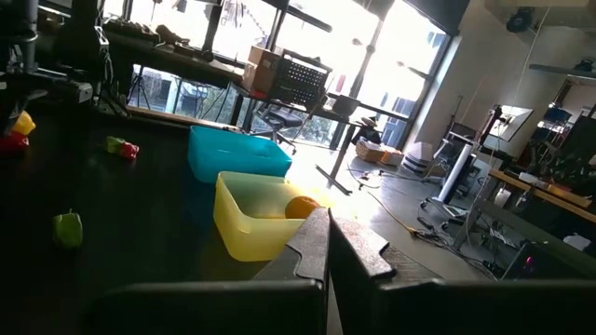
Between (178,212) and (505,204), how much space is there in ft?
10.197

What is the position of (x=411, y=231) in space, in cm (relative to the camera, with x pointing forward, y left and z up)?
(286.4, -102.0, -59.0)

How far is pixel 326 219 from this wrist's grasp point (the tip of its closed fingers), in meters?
0.018

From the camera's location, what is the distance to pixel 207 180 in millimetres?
536

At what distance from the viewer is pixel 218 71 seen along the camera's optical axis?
1.092m

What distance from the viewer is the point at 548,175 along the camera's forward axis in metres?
2.519

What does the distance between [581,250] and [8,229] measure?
302.0 centimetres

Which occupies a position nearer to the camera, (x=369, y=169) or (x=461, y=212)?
(x=461, y=212)

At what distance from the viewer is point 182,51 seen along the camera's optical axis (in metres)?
1.086

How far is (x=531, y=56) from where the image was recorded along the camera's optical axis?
458.9 centimetres

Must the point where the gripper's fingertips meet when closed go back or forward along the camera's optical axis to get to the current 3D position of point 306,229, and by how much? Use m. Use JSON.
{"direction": "back", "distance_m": 0.025}

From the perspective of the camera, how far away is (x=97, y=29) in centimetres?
55.6

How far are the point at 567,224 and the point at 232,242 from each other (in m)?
2.854

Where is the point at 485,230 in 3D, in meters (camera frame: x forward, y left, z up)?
(3.116, -1.890, -0.636)

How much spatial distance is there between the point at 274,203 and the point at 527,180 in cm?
274.1

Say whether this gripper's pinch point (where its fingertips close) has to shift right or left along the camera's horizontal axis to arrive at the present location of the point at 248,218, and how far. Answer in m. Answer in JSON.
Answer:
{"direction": "left", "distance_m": 0.074}

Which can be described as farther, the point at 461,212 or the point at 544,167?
the point at 461,212

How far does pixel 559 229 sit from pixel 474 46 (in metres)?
3.227

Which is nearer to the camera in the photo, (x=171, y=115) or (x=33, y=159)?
(x=33, y=159)

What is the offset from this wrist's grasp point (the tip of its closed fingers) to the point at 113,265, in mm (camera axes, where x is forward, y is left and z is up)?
(189, 201, -78)

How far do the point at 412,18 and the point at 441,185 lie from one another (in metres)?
2.663

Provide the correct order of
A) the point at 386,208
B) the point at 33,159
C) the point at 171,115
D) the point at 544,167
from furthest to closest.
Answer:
the point at 386,208, the point at 544,167, the point at 171,115, the point at 33,159

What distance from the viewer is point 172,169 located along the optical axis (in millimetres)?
541

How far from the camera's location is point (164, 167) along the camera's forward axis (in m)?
0.537

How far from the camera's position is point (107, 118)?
65.5 cm

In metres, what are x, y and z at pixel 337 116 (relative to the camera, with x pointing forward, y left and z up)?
(2.437, -0.273, 0.422)

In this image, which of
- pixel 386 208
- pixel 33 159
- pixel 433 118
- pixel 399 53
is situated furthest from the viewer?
pixel 433 118
